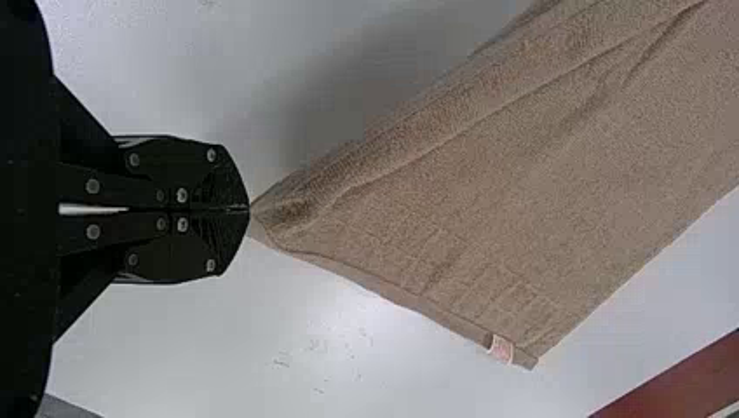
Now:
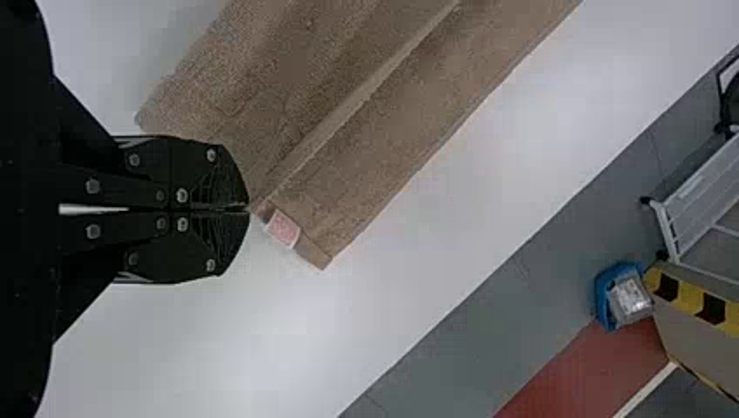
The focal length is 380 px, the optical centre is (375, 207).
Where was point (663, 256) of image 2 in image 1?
out of view
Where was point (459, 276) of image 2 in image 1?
[667, 348]
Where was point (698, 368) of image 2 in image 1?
out of view
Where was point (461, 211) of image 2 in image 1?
[687, 295]
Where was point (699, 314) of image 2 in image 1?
out of view
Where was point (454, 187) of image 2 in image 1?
[687, 274]
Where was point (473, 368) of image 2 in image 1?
hidden
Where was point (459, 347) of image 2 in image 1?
hidden
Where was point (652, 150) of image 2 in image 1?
out of view
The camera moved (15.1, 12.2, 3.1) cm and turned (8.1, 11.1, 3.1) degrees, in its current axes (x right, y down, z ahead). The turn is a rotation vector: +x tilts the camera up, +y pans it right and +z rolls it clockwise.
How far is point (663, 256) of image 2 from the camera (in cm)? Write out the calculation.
In image 1: out of view, so can't triangulate
Estimated depth ≈ 193.0 cm
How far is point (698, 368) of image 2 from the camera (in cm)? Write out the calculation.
In image 1: out of view, so can't triangulate
Estimated depth ≈ 207.5 cm
